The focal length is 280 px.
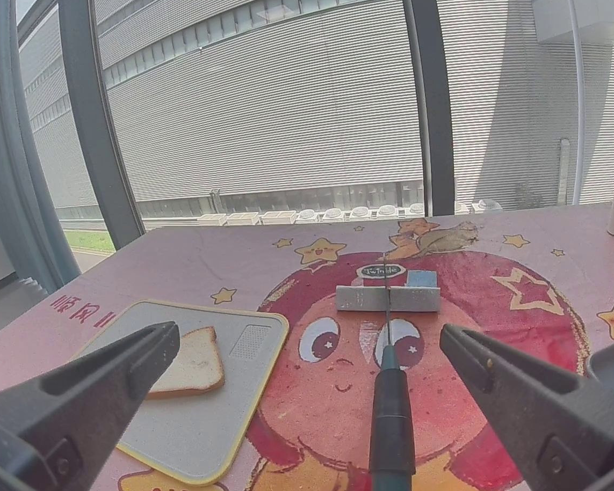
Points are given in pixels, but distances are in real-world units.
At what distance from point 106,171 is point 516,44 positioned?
67.85 inches

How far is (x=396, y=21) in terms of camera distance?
64.1 centimetres

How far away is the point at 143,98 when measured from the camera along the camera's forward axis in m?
1.033

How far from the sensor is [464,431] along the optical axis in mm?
178

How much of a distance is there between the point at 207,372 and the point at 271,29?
38.27 inches

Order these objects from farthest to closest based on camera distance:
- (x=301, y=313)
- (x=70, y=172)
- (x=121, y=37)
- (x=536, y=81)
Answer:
(x=70, y=172)
(x=121, y=37)
(x=536, y=81)
(x=301, y=313)

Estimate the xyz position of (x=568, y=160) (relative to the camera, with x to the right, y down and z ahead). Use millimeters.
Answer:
(803, -223, 632)

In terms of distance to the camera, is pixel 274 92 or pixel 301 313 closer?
pixel 301 313

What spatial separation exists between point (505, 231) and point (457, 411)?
324 millimetres

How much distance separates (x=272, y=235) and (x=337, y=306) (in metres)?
0.261

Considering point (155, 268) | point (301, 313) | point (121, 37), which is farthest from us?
point (121, 37)

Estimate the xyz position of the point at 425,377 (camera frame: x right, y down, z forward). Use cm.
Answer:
(10.1, 11.9, 23.0)

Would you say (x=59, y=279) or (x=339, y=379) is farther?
(x=59, y=279)

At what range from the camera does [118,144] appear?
3.963 feet

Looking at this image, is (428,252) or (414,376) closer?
(414,376)

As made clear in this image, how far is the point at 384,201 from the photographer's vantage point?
952 millimetres

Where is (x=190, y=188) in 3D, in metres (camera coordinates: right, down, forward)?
(-0.527, -0.245, 1.190)

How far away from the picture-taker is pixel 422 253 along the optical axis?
40.3 cm

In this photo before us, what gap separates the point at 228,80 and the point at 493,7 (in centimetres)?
90.6

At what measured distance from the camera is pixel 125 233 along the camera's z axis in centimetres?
132.3

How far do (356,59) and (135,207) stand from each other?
1.295 meters

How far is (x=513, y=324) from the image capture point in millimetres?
248

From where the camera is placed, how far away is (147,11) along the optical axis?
2.693 ft
